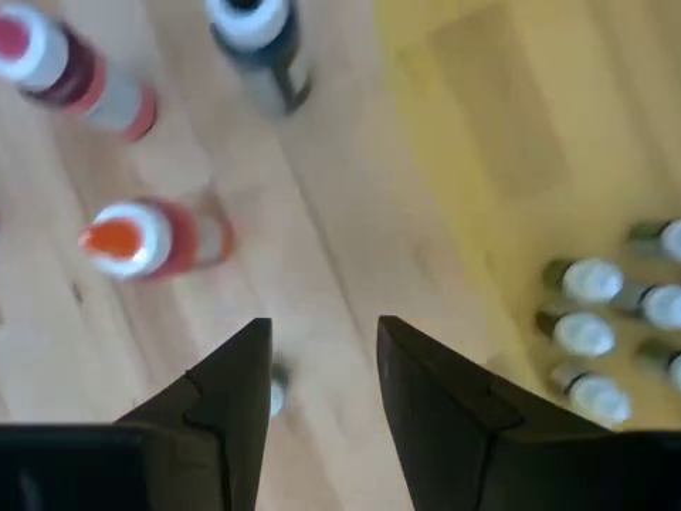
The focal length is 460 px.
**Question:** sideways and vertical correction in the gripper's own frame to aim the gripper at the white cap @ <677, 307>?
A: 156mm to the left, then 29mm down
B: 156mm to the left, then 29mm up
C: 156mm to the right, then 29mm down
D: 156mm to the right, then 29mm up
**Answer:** C: 156mm to the right, then 29mm down

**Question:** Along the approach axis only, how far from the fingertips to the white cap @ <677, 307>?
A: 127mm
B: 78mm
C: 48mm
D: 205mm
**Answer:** B: 78mm

